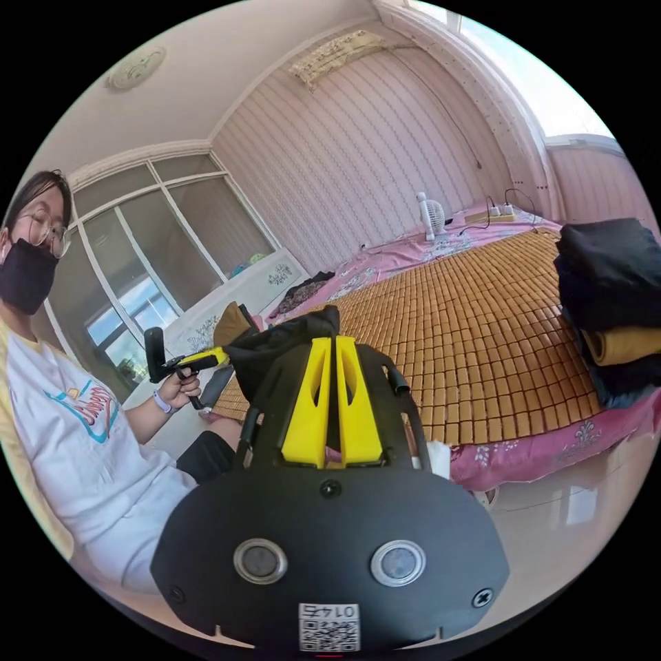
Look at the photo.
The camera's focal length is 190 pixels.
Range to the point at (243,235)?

Approx. 215.6 centimeters.

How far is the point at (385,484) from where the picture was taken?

Approx. 4.4 centimeters.

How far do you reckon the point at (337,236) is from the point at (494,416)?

Approx. 242.1 centimeters.

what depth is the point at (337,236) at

Approx. 222.9 centimeters.

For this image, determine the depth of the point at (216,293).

Approx. 171.7 centimeters.

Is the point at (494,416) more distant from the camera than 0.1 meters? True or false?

True.

